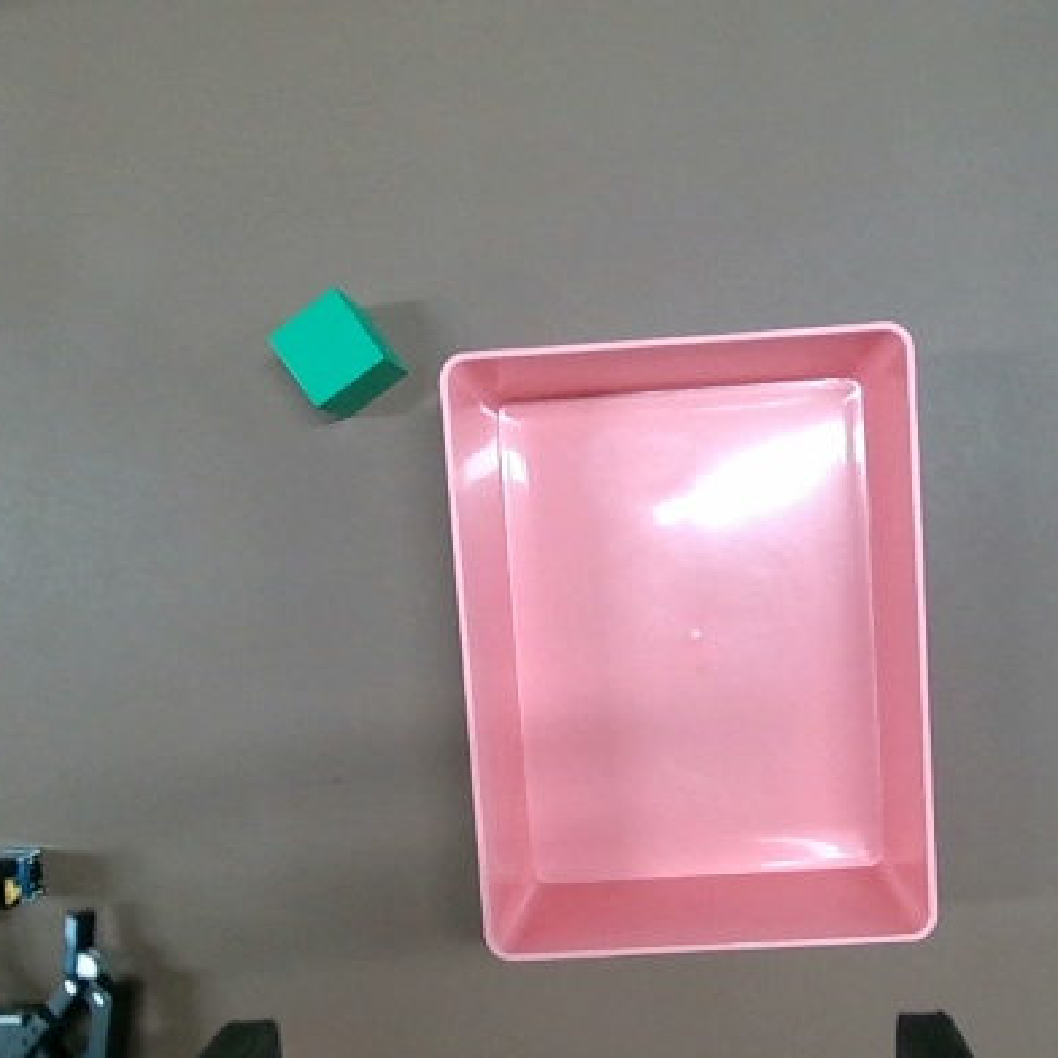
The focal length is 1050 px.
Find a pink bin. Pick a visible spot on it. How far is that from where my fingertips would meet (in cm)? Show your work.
Where the fingertips would meet: pixel (591, 1032), depth ≈ 16.4 cm
Pink bin: pixel (686, 524), depth ≈ 63.8 cm
Ahead = object depth - fingertip depth = 63.8 - 16.4 = 47.4 cm
Right of the fingertips ≈ 2.7 cm
Down from the fingertips ≈ -13.7 cm
Straight-line distance = √(ahead² + right² + down²) = √(47.4² + 2.7² + (-13.7)²) = 49.4 cm
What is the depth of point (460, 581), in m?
0.56
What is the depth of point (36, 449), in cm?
64.6
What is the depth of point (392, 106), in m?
0.62
